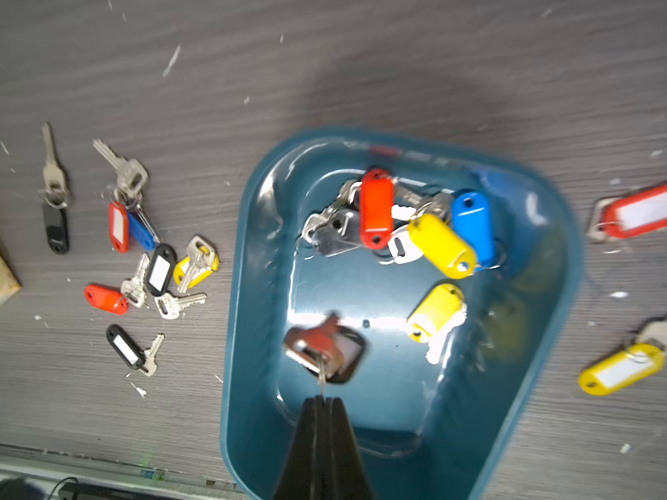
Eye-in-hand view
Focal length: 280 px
Question: Depth-wise, which is further back, the point at x=47, y=266 or the point at x=229, y=247?
Answer: The point at x=47, y=266

Question: Estimate the camera's range to the point at x=539, y=395. (in centimeters) A rough figure will do.
Answer: 21 centimeters

Question: Is the point at x=2, y=18 farther from the camera than the point at x=317, y=416?
Answer: Yes

Question: Estimate the real-world distance between the point at x=47, y=266 and the point at x=2, y=18. (in centimeters) A rough figure will do.
Answer: 20 centimeters

